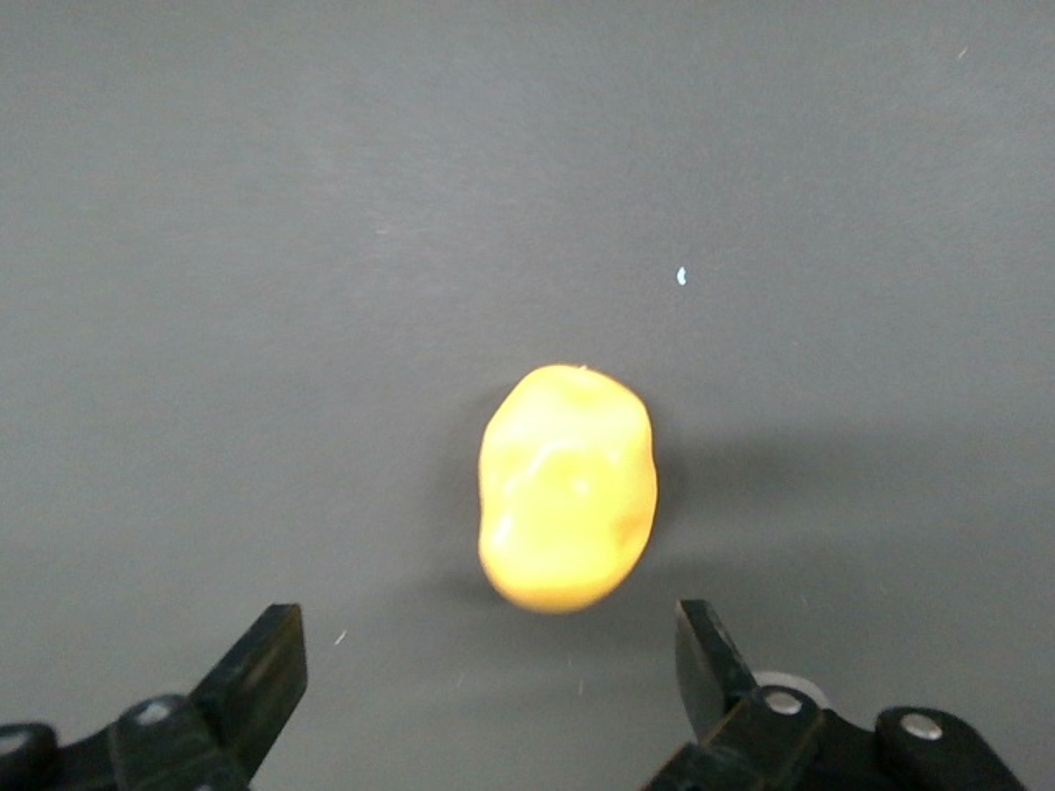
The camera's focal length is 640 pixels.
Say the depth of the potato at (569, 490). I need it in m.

0.225 metres

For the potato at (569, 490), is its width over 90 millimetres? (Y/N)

N

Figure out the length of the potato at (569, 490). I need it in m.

0.093 metres

